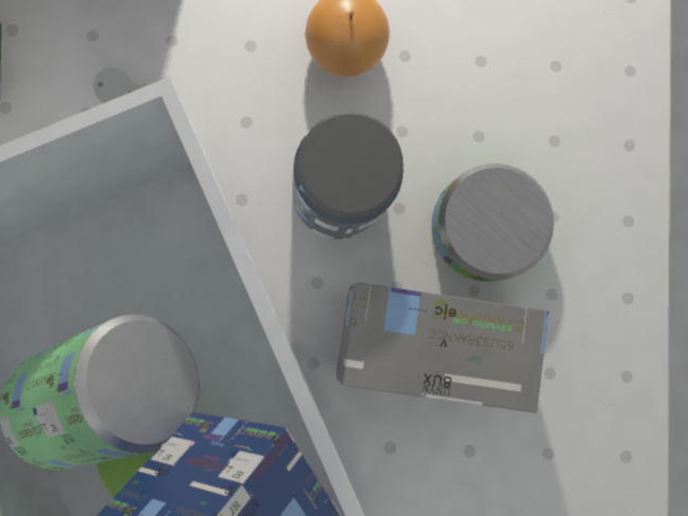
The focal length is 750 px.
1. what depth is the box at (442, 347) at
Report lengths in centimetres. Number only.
49.2
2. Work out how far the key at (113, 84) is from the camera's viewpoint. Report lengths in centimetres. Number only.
56.0
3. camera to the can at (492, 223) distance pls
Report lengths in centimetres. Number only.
54.1
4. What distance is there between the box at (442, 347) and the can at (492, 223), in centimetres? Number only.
10.6
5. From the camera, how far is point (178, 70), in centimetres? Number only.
56.9
